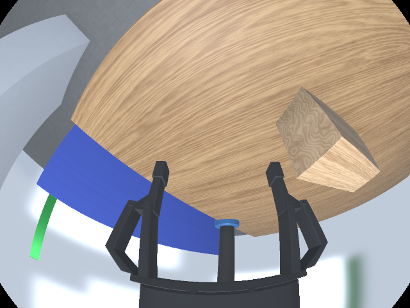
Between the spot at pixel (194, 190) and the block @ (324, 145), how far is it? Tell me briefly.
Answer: approx 0.277 m
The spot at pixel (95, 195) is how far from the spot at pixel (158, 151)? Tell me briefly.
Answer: That's roughly 0.264 m.
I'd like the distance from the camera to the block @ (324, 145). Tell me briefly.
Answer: The block @ (324, 145) sits about 0.097 m away.
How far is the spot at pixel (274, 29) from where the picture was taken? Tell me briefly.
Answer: The camera is 0.095 m from the spot at pixel (274, 29).
